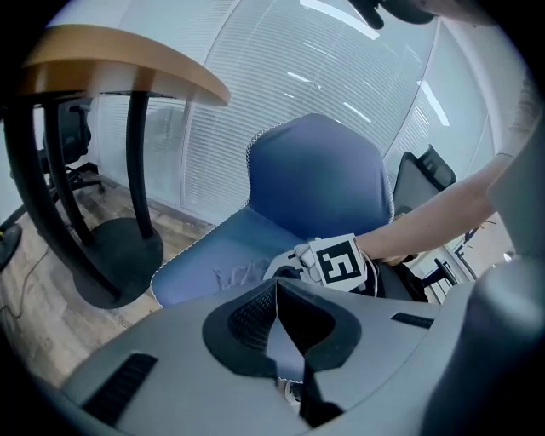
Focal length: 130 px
Judging from the image, how far is the point at column 197, row 147 from the point at column 273, row 288 (inches)? 31.5 inches
Range to the point at column 346, row 231 (inches)? 14.3 inches
Estimate depth: the point at column 156, row 230. In inches, please. 24.0 inches
Which of the two, the point at column 273, row 288 or the point at column 270, row 206, is further from the camera? The point at column 270, row 206
